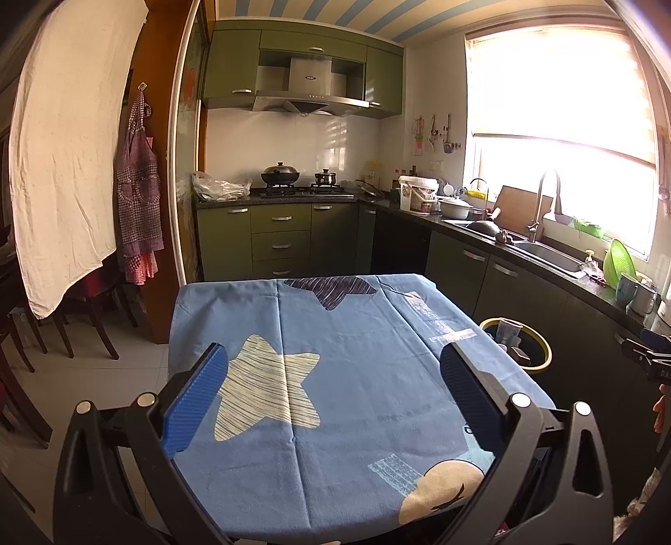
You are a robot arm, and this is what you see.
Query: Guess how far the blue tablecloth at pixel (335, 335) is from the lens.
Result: Roughly 48.2 centimetres from the viewpoint.
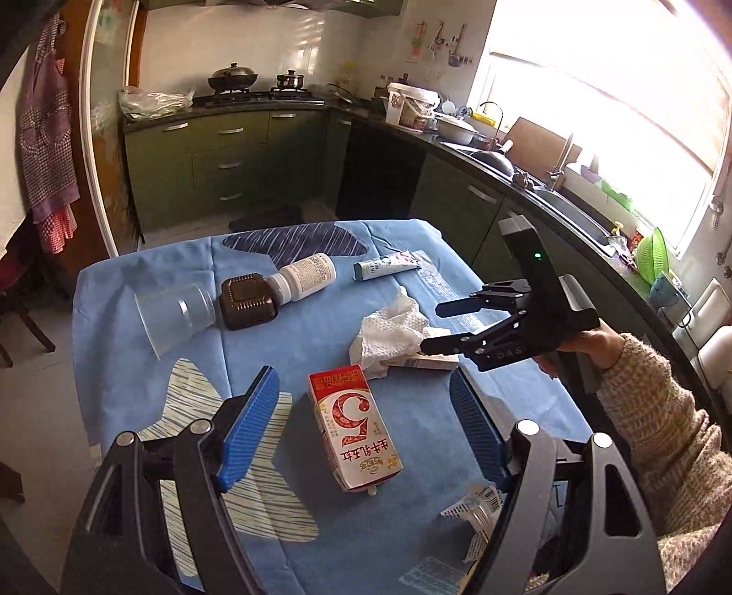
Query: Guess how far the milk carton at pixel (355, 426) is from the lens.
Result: Roughly 22.7 centimetres from the viewpoint.
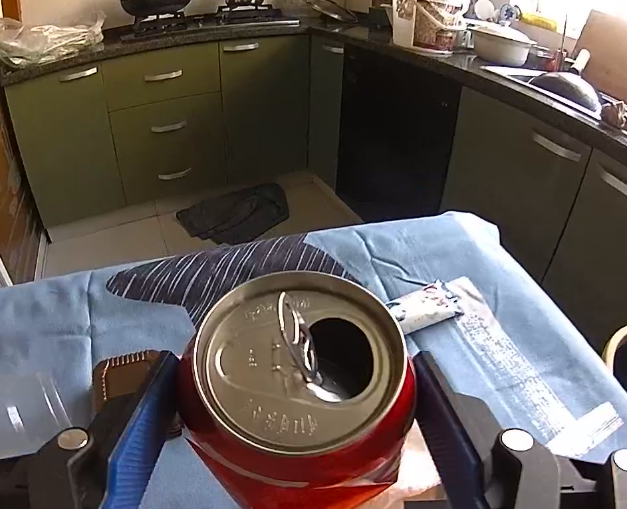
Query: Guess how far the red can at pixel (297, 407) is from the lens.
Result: Roughly 9.1 centimetres from the viewpoint.
